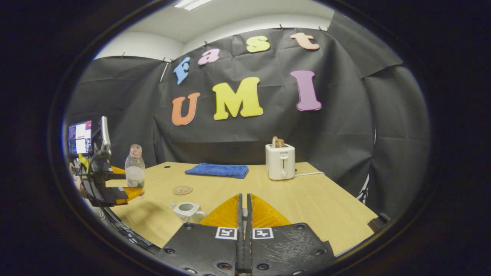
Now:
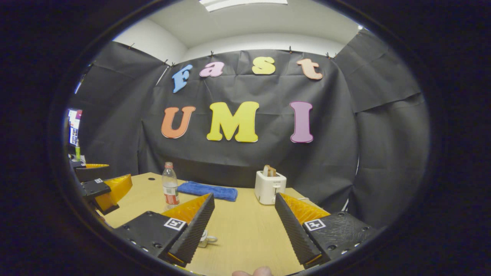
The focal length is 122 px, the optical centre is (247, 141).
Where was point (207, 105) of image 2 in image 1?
[210, 88]
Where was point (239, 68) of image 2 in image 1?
[235, 50]
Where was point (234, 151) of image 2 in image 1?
[242, 127]
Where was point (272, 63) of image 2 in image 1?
[266, 40]
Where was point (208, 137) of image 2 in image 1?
[215, 117]
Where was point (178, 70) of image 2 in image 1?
[178, 64]
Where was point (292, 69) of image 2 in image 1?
[287, 43]
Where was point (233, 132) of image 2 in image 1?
[238, 108]
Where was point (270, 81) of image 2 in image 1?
[267, 56]
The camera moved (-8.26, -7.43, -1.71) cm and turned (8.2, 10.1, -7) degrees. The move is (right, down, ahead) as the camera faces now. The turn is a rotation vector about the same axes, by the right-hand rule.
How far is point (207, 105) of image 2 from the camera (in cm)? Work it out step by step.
Match in image 1: (210, 88)
Lens distortion: too large to triangulate
Depth ≈ 87.5 cm
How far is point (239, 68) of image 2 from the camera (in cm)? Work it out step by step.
Match in image 1: (235, 50)
Lens distortion: too large to triangulate
Depth ≈ 91.0 cm
